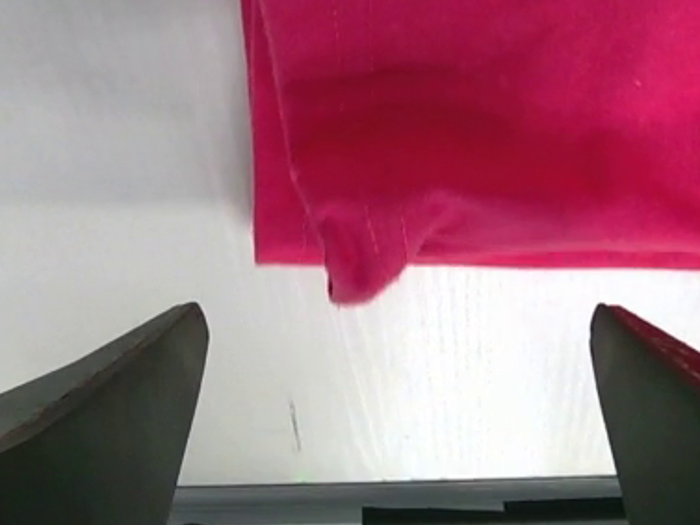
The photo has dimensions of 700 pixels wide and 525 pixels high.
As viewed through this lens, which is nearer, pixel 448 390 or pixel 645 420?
pixel 645 420

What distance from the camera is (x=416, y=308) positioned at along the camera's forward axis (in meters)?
0.221

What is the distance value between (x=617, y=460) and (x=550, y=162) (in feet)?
0.206

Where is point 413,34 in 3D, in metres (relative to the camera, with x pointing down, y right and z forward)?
(-0.043, 0.012, 0.136)

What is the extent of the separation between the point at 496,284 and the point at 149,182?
100 millimetres

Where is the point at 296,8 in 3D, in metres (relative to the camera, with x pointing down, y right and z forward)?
(-0.046, -0.010, 0.132)

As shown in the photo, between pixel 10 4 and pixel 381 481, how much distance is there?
0.223m

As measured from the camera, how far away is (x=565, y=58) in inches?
5.52

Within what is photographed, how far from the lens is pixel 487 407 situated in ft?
0.848

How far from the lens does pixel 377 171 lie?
5.91 inches

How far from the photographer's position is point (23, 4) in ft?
0.505

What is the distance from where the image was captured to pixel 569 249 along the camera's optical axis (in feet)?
0.565

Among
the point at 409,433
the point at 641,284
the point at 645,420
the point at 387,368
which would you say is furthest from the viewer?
the point at 409,433

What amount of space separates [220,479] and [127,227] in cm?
14.4

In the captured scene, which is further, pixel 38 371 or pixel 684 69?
pixel 38 371

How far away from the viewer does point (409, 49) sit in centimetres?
13.9

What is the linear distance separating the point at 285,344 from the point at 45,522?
0.150 meters

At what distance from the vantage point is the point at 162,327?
5.06 inches

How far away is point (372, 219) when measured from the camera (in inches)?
6.02

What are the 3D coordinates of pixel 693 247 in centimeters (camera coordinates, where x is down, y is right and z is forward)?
(-0.3, 8.2, 16.8)

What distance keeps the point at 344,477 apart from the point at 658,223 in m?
0.184

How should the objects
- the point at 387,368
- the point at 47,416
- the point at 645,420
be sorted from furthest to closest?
the point at 387,368 > the point at 645,420 > the point at 47,416

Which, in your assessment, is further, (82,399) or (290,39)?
(290,39)
